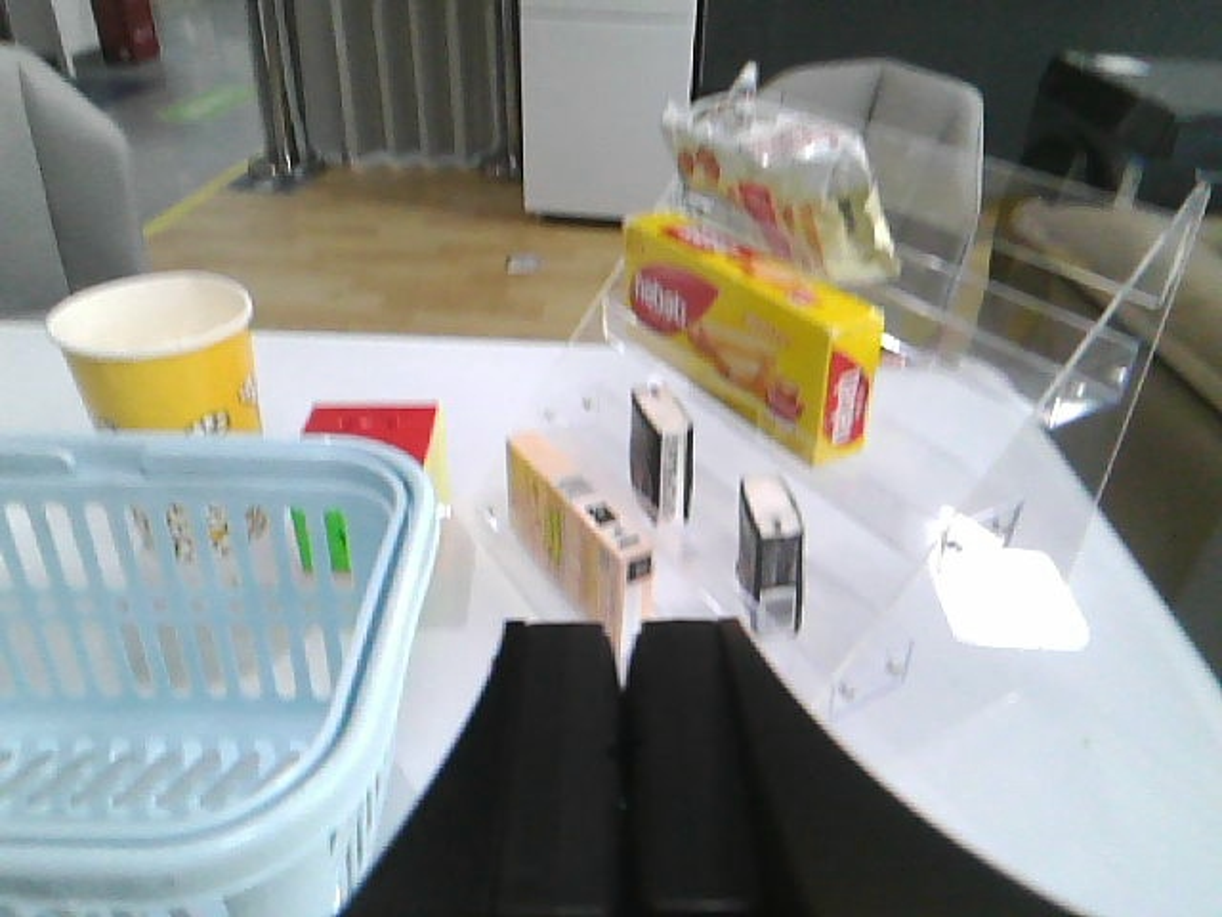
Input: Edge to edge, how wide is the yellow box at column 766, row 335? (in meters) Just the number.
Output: 0.088
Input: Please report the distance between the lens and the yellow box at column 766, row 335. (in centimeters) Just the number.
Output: 51.2
